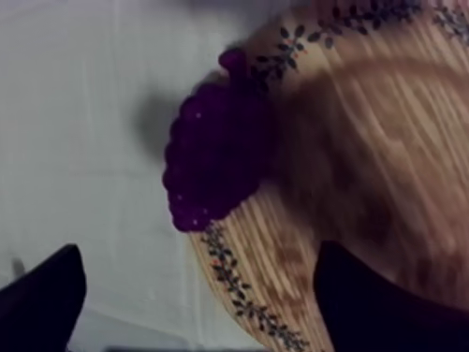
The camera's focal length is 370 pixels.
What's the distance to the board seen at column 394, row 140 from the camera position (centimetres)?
21.6 cm
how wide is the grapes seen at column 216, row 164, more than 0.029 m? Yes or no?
Yes
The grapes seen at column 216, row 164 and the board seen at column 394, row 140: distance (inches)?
4.6 in
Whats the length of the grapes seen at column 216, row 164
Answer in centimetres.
9.6 cm
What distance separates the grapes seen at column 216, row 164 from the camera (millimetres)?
211 mm
